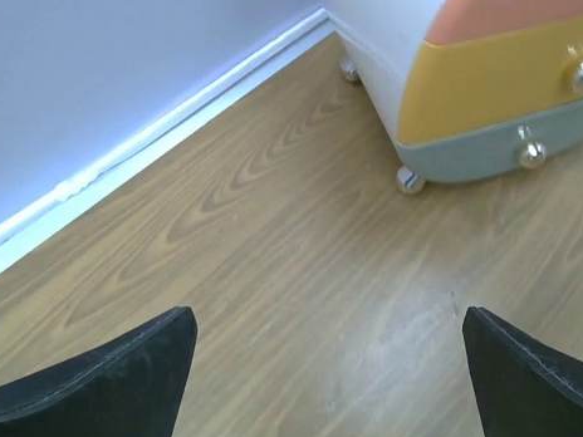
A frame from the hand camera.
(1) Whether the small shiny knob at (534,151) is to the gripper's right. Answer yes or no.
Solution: Yes.
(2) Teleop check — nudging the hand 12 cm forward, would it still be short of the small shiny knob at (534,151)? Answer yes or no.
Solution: Yes.
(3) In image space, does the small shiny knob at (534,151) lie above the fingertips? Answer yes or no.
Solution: Yes.
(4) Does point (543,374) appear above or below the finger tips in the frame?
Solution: Below.
